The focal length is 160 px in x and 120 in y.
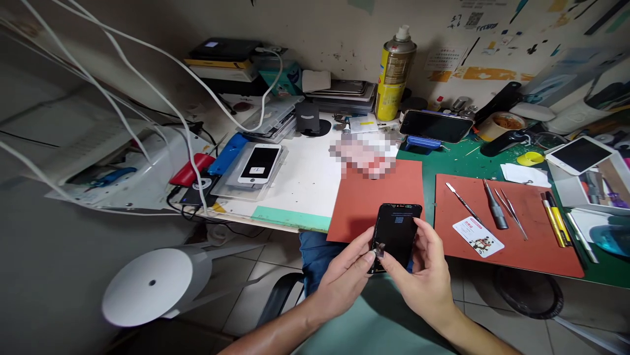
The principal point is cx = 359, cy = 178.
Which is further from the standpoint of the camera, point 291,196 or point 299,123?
point 299,123

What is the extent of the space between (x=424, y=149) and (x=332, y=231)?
33.0 cm

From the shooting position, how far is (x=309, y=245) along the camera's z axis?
1.674 feet

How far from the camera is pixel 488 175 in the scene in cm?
37.8

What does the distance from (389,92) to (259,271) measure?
4.555ft

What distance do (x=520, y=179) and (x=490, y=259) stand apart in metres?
0.25

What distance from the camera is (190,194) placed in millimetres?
324

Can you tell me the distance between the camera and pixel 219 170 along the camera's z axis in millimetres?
353

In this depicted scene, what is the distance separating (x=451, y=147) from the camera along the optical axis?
416 millimetres

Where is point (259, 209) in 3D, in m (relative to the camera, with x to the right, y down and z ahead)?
(-0.218, 0.090, 0.343)

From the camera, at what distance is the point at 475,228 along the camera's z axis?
0.31 meters

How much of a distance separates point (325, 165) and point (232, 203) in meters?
0.24

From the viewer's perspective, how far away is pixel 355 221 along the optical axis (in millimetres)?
316

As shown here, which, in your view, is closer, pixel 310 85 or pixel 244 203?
pixel 244 203

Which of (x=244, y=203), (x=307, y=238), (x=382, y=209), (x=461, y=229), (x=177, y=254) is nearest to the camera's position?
(x=382, y=209)

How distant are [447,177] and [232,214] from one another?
497 millimetres

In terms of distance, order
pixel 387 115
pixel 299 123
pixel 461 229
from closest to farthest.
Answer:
pixel 461 229, pixel 299 123, pixel 387 115

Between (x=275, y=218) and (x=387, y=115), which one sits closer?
(x=275, y=218)

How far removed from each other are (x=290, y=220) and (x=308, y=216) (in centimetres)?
3.7

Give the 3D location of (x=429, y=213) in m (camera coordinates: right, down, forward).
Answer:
(0.151, 0.100, 0.338)

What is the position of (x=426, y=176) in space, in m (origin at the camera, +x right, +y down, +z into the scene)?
(0.160, -0.006, 0.374)

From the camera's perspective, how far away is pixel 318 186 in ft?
1.20

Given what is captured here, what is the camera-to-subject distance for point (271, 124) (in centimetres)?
34.9
